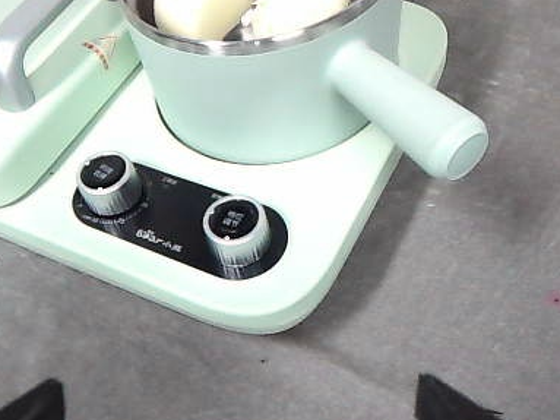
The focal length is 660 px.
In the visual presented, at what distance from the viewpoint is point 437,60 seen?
1.381 ft

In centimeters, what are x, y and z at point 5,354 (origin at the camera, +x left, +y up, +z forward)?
(16.6, -8.8, 38.7)

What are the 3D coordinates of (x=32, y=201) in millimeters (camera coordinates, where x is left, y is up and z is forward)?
(147, 5, 384)

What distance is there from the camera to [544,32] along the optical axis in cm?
50.1

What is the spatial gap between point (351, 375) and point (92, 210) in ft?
0.558

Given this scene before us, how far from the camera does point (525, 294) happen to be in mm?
374

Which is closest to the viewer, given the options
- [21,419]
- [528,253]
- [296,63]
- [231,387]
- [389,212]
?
[21,419]

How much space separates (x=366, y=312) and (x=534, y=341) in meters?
0.088

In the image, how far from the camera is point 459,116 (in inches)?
11.61

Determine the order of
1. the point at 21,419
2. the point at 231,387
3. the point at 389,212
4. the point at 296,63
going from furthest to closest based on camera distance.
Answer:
the point at 389,212
the point at 231,387
the point at 296,63
the point at 21,419

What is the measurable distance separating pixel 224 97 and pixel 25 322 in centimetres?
19.0

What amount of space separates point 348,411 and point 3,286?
0.771 ft

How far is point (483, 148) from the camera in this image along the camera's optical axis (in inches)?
12.03

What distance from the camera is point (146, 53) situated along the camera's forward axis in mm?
354

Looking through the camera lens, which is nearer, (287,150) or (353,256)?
(287,150)

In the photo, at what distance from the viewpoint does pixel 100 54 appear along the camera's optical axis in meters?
0.415

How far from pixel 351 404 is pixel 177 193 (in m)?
0.149

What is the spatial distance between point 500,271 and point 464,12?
23.5cm

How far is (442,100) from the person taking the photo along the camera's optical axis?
306mm

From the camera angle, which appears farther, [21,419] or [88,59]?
[88,59]

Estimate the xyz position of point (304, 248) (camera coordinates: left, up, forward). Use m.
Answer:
(-0.013, -0.020, 0.342)

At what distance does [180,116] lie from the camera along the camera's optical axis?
0.378 m

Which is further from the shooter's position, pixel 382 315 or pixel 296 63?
pixel 382 315
